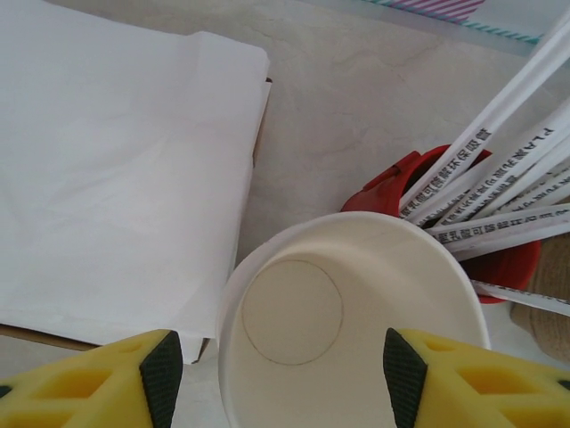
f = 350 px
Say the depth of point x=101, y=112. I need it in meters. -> ~0.228 m
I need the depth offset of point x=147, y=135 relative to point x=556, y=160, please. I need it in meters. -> ~0.045 m
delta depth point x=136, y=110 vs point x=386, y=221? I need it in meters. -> ~0.089 m
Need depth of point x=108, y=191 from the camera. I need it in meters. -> ~0.222 m
